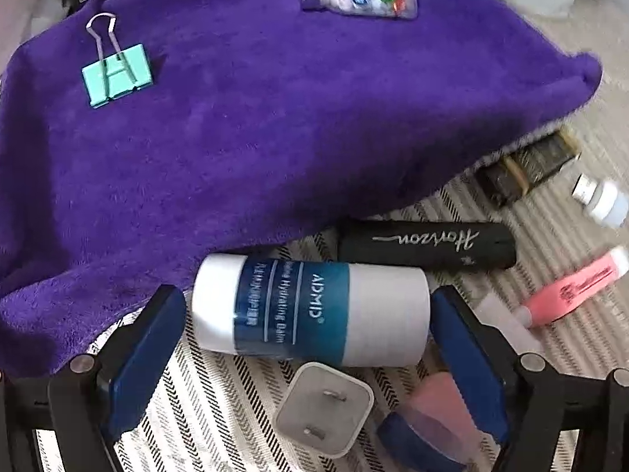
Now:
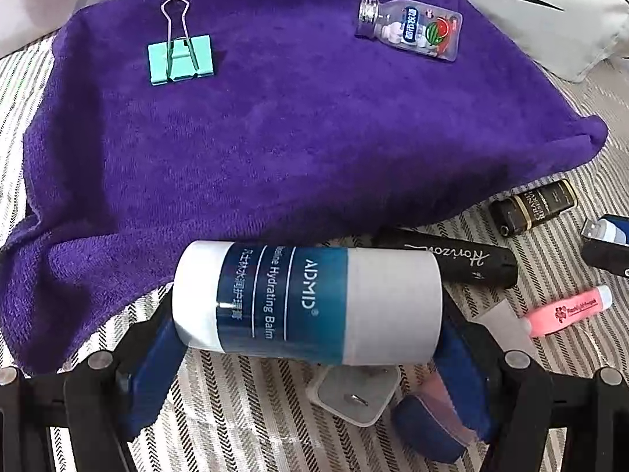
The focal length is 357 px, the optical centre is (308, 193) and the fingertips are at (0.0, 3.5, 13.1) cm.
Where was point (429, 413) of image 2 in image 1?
[415, 431]
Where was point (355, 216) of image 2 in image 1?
[314, 209]
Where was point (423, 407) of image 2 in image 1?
[407, 425]
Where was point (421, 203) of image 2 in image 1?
[391, 182]
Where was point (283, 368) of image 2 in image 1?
[251, 393]
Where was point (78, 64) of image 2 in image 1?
[20, 101]
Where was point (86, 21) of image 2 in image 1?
[26, 56]
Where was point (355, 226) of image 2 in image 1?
[314, 222]
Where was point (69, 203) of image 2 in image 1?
[18, 249]
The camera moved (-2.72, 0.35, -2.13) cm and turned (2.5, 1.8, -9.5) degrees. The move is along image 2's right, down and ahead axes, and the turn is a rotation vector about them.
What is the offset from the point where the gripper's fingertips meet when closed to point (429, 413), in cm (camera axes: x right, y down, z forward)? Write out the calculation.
Same point in image 1: (415, 431)
Lens distortion: too large to triangulate
Depth: about 11.2 cm
Right of the camera: about 4.6 cm
Down from the camera: about 8.4 cm
Offset = (right, down, depth) - fingertips = (4.6, 8.4, 11.2) - (0.0, 3.5, 13.1) = (4.6, 4.9, -1.9) cm
Between the fingers? no
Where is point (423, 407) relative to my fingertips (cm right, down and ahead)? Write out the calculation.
Same point in image 1: (407, 425)
Lens distortion: too large to triangulate
Depth: about 11.5 cm
Right of the camera: about 4.4 cm
Down from the camera: about 8.2 cm
Offset = (right, down, depth) - fingertips = (4.4, 8.2, 11.5) - (0.0, 3.5, 13.1) = (4.4, 4.7, -1.6) cm
Between the fingers? no
